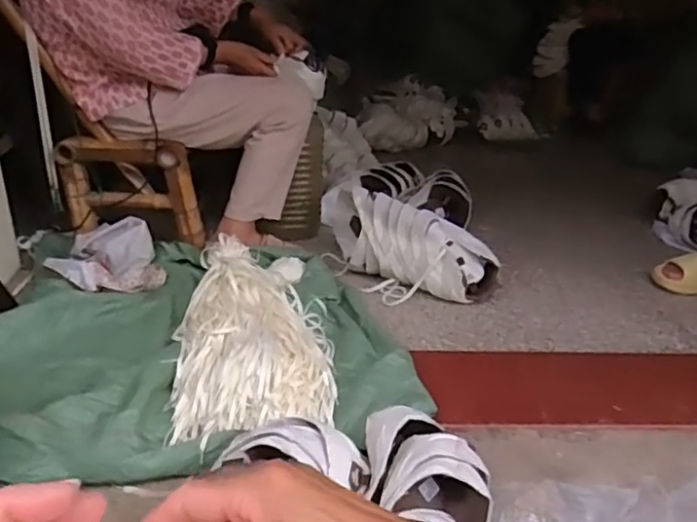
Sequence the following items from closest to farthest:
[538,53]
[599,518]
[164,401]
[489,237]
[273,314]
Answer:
[599,518] < [164,401] < [273,314] < [489,237] < [538,53]

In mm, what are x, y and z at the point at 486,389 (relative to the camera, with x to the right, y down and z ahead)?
(243, 226, 1094)

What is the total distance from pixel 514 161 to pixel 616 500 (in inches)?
64.04

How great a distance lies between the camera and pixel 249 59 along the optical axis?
1390 mm

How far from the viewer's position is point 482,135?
2.484 m

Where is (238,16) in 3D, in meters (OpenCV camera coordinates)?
(-0.268, -0.600, 1.517)

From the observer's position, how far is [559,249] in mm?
1617

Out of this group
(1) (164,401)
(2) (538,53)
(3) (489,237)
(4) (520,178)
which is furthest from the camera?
(2) (538,53)

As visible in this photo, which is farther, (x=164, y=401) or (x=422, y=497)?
(x=164, y=401)

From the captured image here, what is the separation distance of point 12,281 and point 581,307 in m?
1.243

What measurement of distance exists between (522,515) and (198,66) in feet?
3.432

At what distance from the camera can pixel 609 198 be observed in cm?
203.4

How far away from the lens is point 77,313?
3.966 feet

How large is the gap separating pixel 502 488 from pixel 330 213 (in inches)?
35.84

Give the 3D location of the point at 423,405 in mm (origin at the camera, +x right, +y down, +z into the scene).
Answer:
(124, 237, 1014)

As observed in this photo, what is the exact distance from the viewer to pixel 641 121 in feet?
7.689

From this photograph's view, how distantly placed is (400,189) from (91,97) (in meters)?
0.800

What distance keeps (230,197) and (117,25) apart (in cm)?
42.2

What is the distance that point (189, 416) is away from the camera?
968mm

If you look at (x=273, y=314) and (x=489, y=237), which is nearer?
(x=273, y=314)

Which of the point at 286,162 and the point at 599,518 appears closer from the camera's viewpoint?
the point at 599,518

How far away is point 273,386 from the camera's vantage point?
980 millimetres

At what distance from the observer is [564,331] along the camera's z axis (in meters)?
1.259
